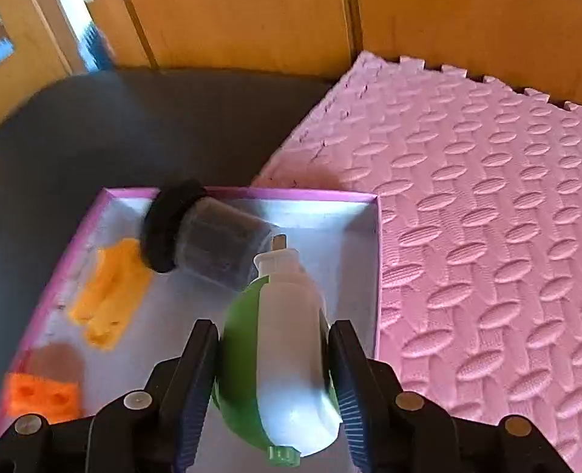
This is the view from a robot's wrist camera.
<question>nearer the camera? the spot at pixel 310,472 or the spot at pixel 58,308</question>
<answer>The spot at pixel 310,472.</answer>
<question>Quick one: depth of the spot at pixel 430,288 in centimeters? Roughly is fine.</question>
<answer>Approx. 20 centimeters.</answer>
<question>Can you tell how far the spot at pixel 20,364 is from the camera in centimeters? Roughly is fine.</question>
<answer>Approx. 16 centimeters.</answer>
<question>Is it the spot at pixel 145,415 or the spot at pixel 409,10 that's farther from the camera?</question>
<answer>The spot at pixel 409,10.</answer>
<question>how far between the spot at pixel 58,308 and the spot at pixel 346,3
Give it in centimeters. Roughly is fine.</question>
<answer>Approx. 39 centimeters.</answer>
<question>Estimate the true distance between the spot at pixel 20,364 and the spot at pixel 310,472. Give it in centimeters. Roughly is fine.</question>
<answer>Approx. 17 centimeters.</answer>
<question>what is distance of the spot at pixel 346,3 to the camera
Give it in centimeters. Roughly is fine.</question>
<answer>Approx. 35 centimeters.</answer>
